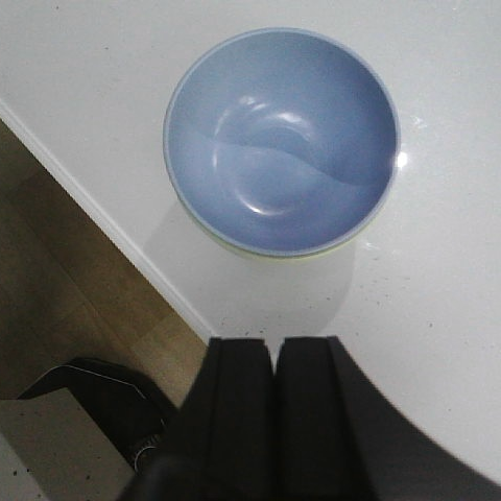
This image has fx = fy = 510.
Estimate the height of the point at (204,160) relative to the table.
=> Its height is 0.040 metres.
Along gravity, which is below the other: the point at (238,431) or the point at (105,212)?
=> The point at (105,212) is lower.
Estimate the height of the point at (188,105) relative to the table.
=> Its height is 0.070 metres.
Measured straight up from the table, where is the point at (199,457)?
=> It's 0.240 metres up.
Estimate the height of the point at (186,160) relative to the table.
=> Its height is 0.057 metres.
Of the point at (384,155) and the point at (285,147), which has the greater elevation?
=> The point at (384,155) is higher.
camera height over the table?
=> It's 0.325 metres up.
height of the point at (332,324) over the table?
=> It's 0.000 metres up.
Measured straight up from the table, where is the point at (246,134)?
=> It's 0.029 metres up.
